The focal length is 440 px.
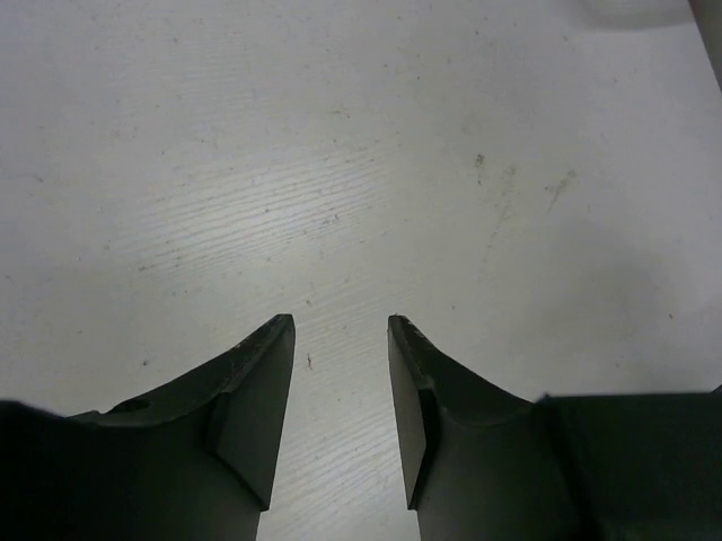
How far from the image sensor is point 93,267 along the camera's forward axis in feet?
0.730

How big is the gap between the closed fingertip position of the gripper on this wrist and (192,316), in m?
0.121

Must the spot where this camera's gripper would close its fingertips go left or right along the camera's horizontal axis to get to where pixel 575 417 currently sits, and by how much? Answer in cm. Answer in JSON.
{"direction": "right", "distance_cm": 2.2}

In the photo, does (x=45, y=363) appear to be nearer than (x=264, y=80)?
Yes

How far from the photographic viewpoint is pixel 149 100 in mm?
245

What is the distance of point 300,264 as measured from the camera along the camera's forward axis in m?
0.268

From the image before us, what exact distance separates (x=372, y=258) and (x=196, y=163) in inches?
4.77

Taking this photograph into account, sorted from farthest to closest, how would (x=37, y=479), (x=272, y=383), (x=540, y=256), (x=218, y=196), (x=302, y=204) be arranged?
(x=540, y=256)
(x=302, y=204)
(x=218, y=196)
(x=272, y=383)
(x=37, y=479)

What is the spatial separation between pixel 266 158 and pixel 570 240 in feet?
0.848

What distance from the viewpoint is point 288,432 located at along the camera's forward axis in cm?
25.1

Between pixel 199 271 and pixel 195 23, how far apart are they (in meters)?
0.151

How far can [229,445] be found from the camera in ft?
0.245

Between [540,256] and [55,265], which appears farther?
[540,256]

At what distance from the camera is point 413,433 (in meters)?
0.084

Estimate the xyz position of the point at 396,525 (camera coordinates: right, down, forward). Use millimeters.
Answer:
(27, 154, 269)

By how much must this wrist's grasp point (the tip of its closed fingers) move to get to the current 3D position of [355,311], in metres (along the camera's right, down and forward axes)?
(0.007, 0.005, 0.129)

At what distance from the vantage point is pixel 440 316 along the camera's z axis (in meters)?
0.303

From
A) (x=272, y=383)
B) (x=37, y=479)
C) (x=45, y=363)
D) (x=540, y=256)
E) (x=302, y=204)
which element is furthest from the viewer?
(x=540, y=256)

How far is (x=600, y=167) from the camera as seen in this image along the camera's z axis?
397 millimetres

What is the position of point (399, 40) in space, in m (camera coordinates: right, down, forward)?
(0.035, -0.176, 0.324)

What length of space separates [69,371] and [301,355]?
0.118 m

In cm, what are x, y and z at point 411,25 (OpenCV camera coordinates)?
(4.4, -19.1, 33.0)

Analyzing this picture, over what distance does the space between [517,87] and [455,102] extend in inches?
2.81

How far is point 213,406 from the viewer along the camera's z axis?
0.241ft

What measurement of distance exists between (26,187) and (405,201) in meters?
0.218

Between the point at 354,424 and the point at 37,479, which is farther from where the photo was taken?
the point at 354,424

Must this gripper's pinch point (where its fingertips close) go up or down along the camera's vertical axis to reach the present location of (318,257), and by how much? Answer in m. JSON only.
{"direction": "up", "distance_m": 0.029}
